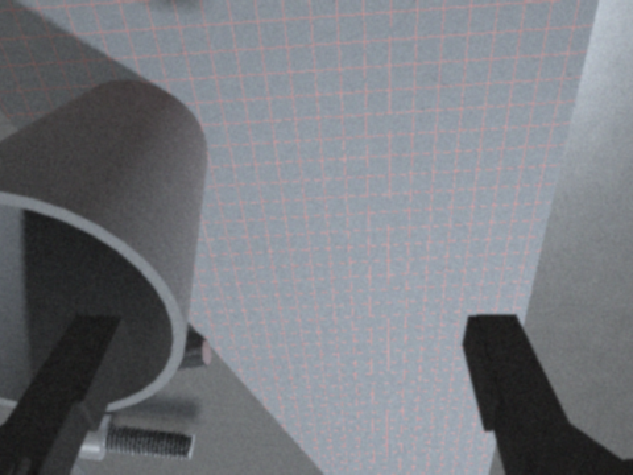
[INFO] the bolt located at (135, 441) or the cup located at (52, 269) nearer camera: the cup
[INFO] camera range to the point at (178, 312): 12 centimeters
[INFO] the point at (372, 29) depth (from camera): 18 centimeters
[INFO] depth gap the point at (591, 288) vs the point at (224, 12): 100 centimeters
